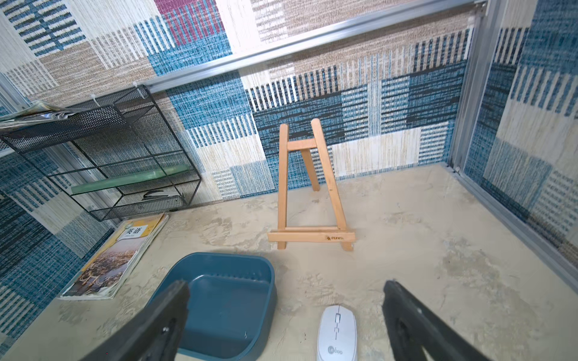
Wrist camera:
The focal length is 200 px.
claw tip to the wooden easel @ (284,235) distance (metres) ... 0.368
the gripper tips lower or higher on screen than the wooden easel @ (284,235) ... lower
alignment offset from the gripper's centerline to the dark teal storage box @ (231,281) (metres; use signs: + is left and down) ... [0.125, 0.313]
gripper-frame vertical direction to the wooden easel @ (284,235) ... down
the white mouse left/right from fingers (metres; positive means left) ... -0.083
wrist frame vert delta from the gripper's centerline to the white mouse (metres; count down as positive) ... 0.257
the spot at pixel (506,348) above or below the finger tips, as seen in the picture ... below
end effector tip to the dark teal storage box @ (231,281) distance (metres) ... 0.421
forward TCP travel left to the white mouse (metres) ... 0.130
